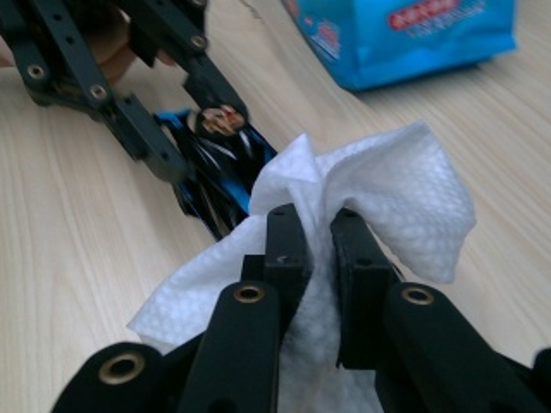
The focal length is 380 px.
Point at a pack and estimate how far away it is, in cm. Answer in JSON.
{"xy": [384, 42], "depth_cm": 22.4}
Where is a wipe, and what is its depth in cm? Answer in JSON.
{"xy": [386, 176], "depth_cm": 10.4}
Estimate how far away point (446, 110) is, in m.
0.24
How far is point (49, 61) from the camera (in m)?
0.15
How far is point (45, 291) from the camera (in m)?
0.19
